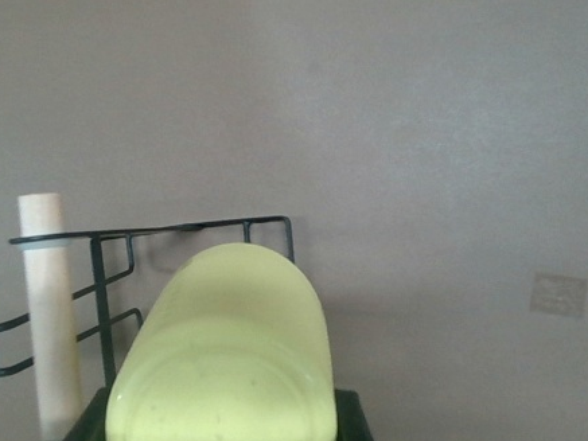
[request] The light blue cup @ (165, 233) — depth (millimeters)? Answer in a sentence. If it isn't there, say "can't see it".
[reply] can't see it
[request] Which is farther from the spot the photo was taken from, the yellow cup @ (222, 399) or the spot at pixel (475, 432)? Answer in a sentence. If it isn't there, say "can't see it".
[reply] The spot at pixel (475, 432), it's more distant.
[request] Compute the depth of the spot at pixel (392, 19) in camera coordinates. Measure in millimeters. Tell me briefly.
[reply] Around 322 millimeters.
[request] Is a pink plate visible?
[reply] No
